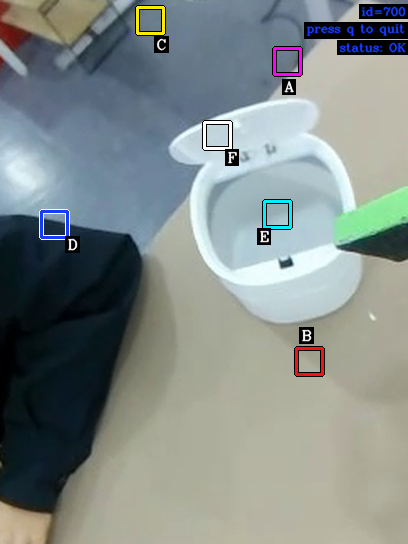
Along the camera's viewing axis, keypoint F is 441 mm out.
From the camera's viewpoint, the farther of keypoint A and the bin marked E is keypoint A.
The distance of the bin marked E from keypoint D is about 227 mm.
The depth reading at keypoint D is 610 mm.
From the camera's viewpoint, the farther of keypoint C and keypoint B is keypoint C.
